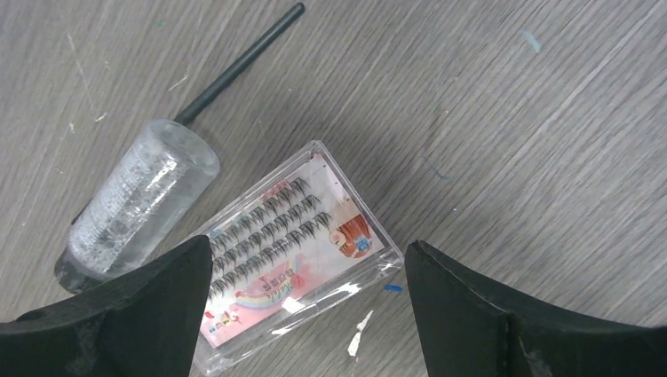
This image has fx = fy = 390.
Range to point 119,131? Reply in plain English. It's about 7.4 inches away.
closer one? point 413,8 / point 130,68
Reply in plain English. Point 413,8 is closest.
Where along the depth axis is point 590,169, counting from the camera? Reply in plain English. It's 6.0 inches away.
